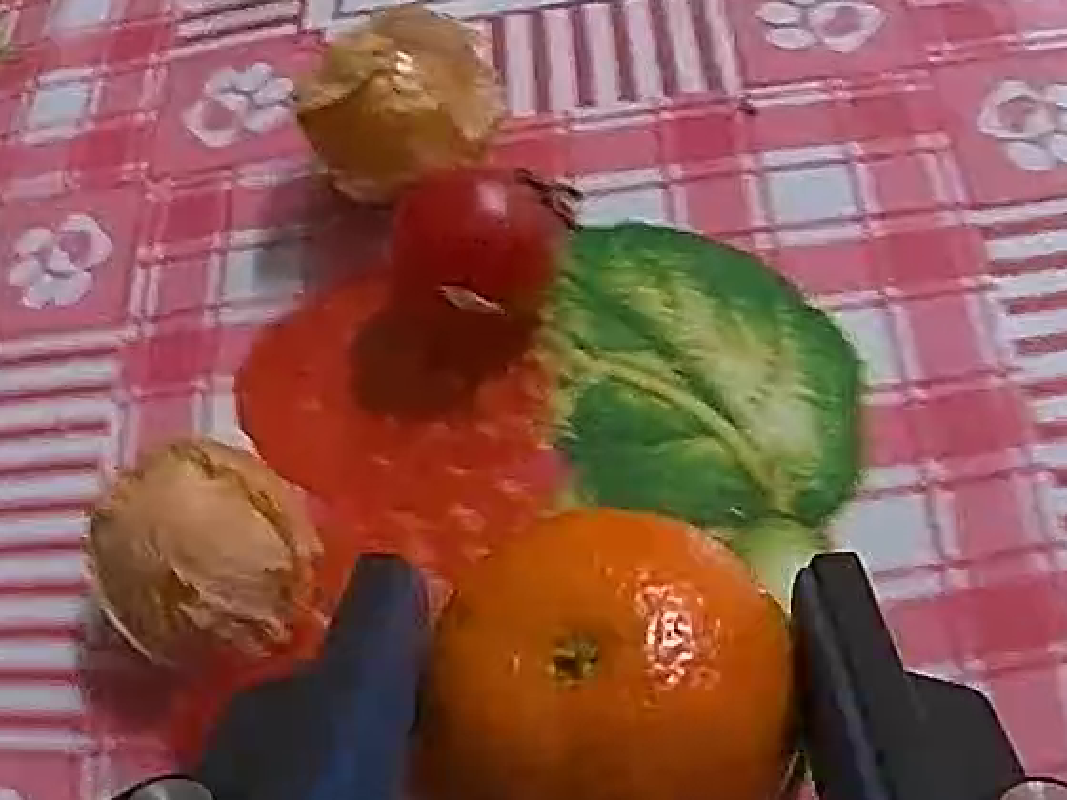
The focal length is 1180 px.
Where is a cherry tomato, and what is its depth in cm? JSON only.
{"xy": [469, 239], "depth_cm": 14.7}
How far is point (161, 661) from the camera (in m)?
0.127
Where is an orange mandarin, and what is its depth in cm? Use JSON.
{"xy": [608, 686], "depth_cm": 10.3}
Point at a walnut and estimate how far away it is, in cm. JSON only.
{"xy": [197, 547], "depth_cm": 12.6}
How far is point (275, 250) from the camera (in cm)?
17.4
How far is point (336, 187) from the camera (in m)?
0.162
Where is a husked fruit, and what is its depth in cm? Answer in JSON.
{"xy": [397, 105], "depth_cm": 15.6}
